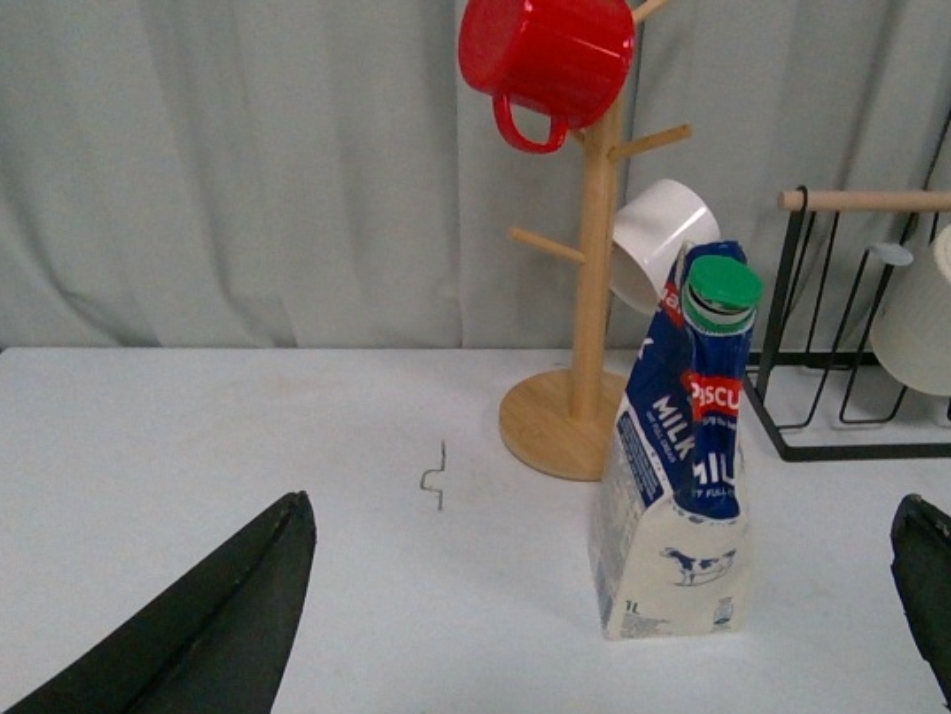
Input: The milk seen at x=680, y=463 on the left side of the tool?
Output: No.
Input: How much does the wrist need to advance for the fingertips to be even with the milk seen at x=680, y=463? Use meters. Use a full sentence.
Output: Looking down the gripper's axis, the fingertips are behind the milk seen at x=680, y=463 by 0.169 meters.
